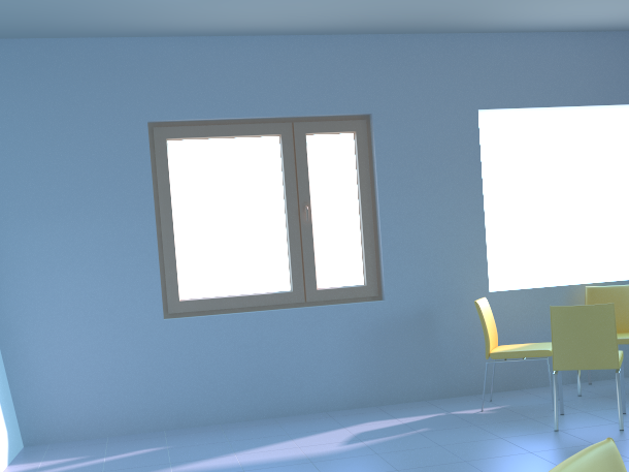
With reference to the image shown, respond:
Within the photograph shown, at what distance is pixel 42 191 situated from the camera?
5.79m

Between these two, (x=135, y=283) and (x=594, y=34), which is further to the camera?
(x=594, y=34)

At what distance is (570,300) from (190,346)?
2.70 m

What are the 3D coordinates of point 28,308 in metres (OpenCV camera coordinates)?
(-1.76, 0.45, 5.75)

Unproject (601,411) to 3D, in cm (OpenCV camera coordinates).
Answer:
(174, 106, 539)

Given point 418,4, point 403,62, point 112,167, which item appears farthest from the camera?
point 403,62

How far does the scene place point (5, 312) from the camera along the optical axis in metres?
5.73

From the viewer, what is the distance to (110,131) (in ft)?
19.3

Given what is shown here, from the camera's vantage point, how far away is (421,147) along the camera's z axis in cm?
626

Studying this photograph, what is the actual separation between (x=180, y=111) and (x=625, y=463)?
3462mm

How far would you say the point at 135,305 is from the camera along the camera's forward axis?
5871 millimetres

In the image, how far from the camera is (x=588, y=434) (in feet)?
15.8

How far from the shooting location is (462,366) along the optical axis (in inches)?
247

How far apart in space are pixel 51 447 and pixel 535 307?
3.37 m

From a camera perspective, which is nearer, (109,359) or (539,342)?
(109,359)

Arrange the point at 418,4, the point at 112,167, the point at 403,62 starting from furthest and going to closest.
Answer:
the point at 403,62 → the point at 112,167 → the point at 418,4

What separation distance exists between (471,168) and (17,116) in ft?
9.74

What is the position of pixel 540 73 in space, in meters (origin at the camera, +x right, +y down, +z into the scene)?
(1.59, -1.14, 6.44)

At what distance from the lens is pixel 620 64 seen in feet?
21.5

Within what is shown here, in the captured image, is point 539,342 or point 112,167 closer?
point 112,167

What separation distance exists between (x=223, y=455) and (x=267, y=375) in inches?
41.9

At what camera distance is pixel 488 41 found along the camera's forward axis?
637cm

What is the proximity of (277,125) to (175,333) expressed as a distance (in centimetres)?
152
